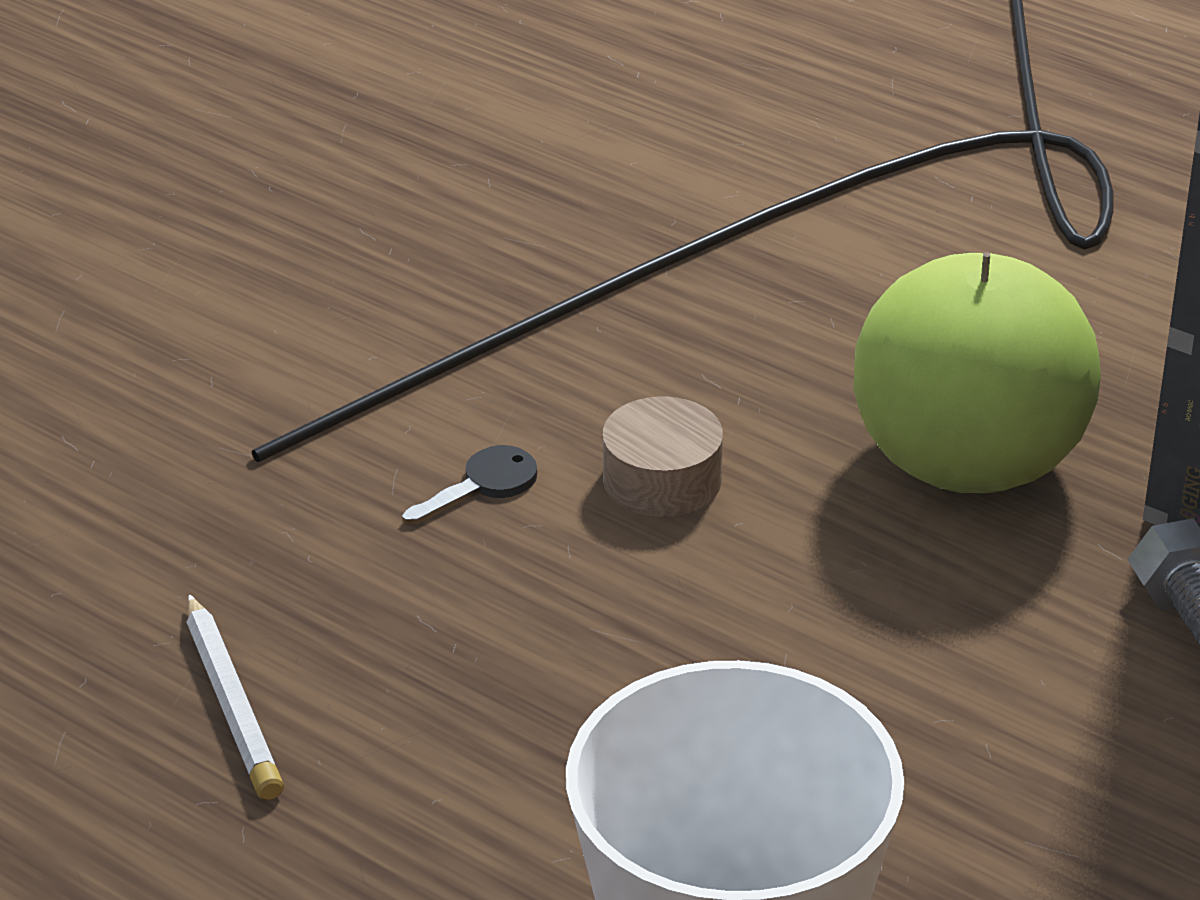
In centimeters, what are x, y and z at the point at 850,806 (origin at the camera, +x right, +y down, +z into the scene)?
(6.9, 9.8, 78.6)

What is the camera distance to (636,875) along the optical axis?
728mm

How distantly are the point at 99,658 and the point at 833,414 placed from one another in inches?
10.72

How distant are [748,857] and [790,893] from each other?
0.096m

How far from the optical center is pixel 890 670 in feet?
2.974

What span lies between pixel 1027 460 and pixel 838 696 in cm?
18.9

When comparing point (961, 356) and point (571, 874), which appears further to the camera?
point (961, 356)

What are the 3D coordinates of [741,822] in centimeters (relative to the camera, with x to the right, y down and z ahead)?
(4.0, 10.6, 81.3)

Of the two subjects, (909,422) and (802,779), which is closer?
(802,779)

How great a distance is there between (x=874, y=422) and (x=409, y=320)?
0.645ft

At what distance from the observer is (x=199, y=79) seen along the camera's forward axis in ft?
3.921

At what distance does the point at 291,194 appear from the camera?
1126mm

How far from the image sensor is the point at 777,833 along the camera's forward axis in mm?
811

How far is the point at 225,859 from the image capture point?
845mm

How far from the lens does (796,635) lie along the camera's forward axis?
920 mm

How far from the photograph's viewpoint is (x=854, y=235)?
109.9 centimetres

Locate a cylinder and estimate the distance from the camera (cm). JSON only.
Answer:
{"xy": [662, 456], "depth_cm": 96.1}

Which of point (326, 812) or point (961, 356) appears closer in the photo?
point (326, 812)
